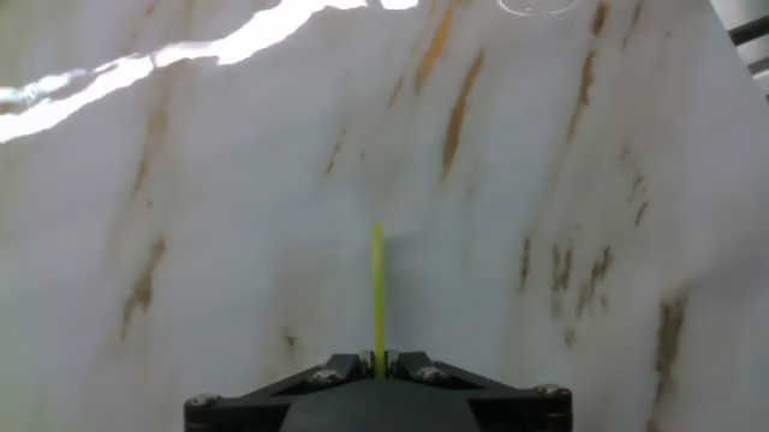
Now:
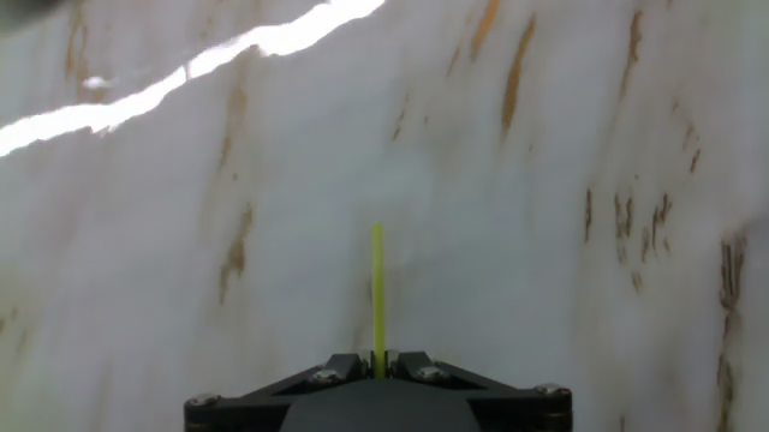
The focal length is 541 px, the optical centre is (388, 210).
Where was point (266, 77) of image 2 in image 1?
[191, 96]
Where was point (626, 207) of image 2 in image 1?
[565, 258]
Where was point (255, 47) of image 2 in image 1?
[181, 63]
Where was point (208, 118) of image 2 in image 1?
[124, 136]
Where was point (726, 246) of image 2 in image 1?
[665, 306]
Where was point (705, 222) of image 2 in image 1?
[646, 280]
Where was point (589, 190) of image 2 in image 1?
[527, 238]
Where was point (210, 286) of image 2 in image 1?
[114, 323]
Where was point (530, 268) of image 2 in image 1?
[462, 319]
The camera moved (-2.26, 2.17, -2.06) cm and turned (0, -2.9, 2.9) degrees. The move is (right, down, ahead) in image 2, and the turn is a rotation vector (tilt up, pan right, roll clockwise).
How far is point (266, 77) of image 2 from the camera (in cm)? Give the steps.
Same point in image 1: (191, 96)
Lens distortion: small
With the camera's turn undone = (191, 96) rotated by (0, 2.9, -2.9) degrees = (216, 107)
Parallax in x = 216 − 266 = -50 px
Pixels from centre = 216 − 388 = -172 px
Depth = (focal length × move right − pixels from centre × move ahead) ÷ parallax = (541 × (-2.26) − (-172) × (-2.06)) ÷ (-50) = (-1222.66 − 354.32) ÷ (-50) = -1576.98 ÷ (-50) = 31.5 cm
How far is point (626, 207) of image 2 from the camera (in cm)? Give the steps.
Same point in image 1: (565, 258)
Lens distortion: small
With the camera's turn undone = (565, 258) rotated by (0, 2.9, -2.9) degrees = (598, 249)
Parallax in y = 249 − 207 = 42 px
Pixels from centre = 249 − 210 = 39 px
Depth = (focal length × move down − pixels from centre × move ahead) ÷ parallax = (541 × 2.17 − 39 × (-2.06)) ÷ 42 = (1173.97 − (-80.34)) ÷ 42 = 1254.31 ÷ 42 = 29.9 cm
